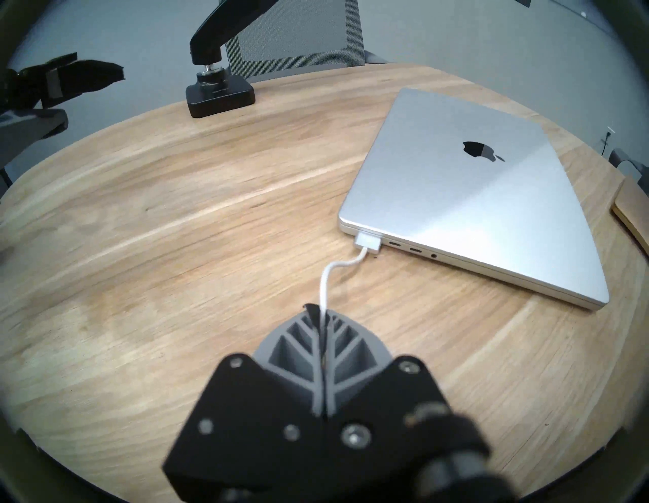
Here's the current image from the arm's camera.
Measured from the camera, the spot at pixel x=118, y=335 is 14 centimetres away.
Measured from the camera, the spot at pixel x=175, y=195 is 22 centimetres away.
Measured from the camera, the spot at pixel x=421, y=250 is 17 centimetres away.
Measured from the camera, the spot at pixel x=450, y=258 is 16 centimetres away.
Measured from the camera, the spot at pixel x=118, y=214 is 21 centimetres away.
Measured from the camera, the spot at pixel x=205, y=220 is 20 centimetres away.
